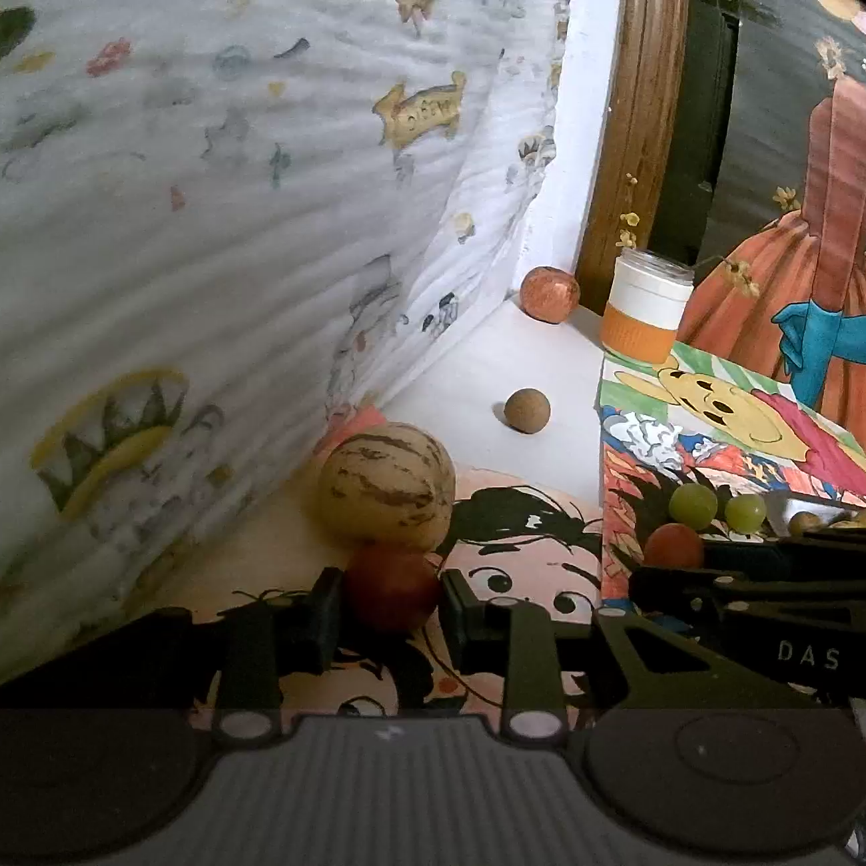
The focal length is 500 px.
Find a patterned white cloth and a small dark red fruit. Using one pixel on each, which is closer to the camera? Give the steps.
Patterned white cloth: pixel (152, 266), depth ≈ 7.4 cm
Small dark red fruit: pixel (392, 587), depth ≈ 14.6 cm
Compare the depths: 7.4 < 14.6
Answer: patterned white cloth
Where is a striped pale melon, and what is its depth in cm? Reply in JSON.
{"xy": [386, 493], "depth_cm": 16.1}
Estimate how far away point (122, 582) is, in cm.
9.3
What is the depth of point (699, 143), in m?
0.513
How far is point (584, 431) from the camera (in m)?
0.302
